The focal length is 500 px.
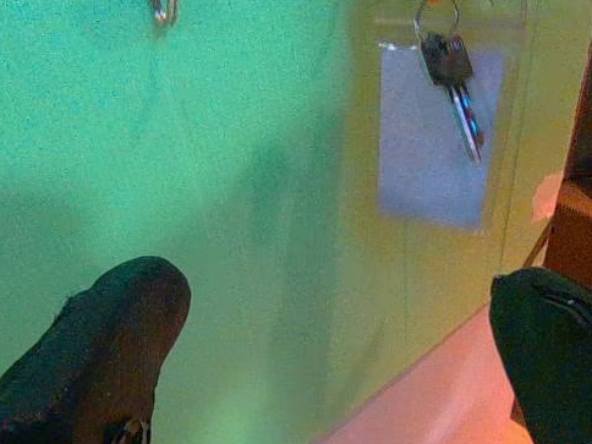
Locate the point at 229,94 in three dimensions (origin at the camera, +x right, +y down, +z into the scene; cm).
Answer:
(-2.5, -4.7, 18.7)

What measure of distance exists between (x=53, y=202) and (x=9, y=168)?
0.017 meters

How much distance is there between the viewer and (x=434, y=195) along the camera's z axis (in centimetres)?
24.9

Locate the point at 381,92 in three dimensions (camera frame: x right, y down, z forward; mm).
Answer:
(39, -59, 232)

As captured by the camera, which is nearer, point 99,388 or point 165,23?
point 99,388

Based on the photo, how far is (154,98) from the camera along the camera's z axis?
0.559 ft

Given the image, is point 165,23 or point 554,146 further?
point 554,146

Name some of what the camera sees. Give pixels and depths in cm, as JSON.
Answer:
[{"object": "keys", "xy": [450, 75], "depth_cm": 20.5}]

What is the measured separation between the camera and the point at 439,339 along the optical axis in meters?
0.377

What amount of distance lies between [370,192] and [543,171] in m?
0.190

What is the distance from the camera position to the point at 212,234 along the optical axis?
0.682 ft

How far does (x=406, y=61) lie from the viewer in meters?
0.218

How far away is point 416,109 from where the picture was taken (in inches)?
8.95

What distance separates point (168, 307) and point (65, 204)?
94 millimetres

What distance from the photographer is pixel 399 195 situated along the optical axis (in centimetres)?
25.9

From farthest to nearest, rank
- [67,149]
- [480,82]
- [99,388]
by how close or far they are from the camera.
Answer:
[480,82] → [67,149] → [99,388]

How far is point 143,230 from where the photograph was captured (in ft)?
0.615

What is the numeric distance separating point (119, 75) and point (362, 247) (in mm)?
157
